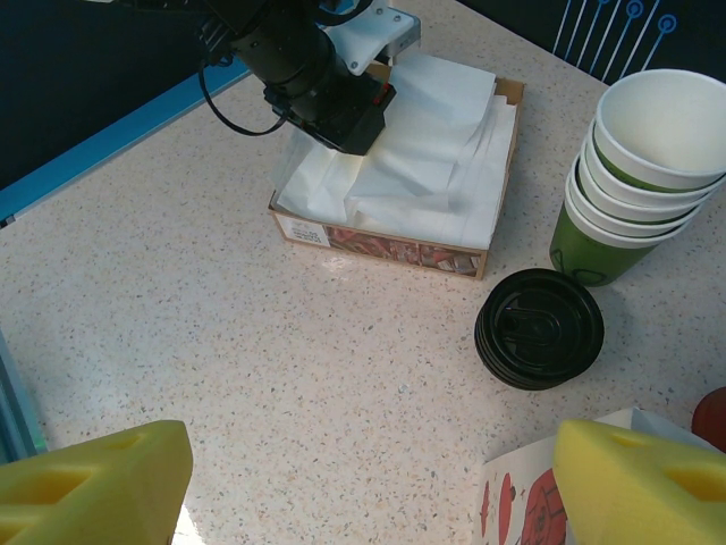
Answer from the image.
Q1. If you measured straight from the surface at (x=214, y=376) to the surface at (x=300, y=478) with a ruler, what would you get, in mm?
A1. About 123 mm.

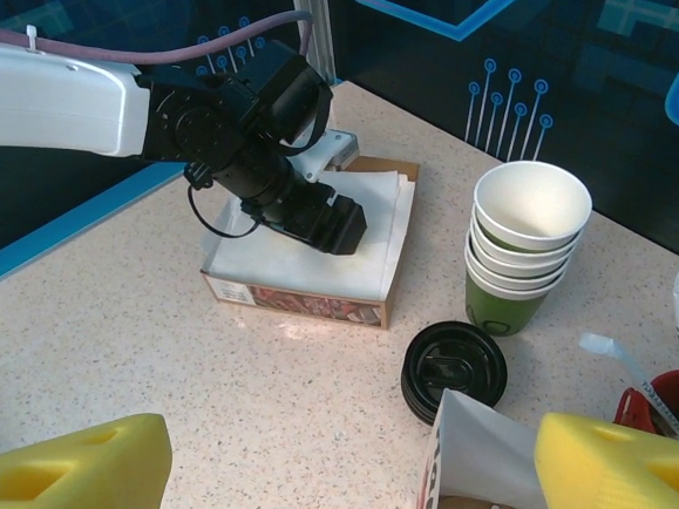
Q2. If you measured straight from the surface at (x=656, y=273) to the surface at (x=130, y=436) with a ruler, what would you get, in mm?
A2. About 581 mm.

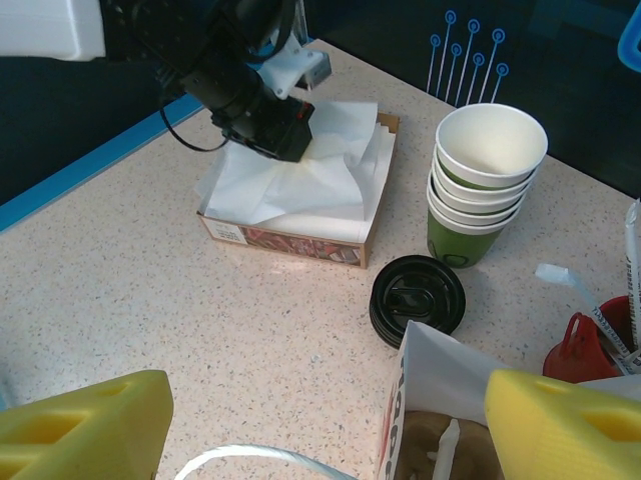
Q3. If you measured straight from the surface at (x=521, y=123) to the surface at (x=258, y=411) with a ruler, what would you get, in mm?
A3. About 368 mm.

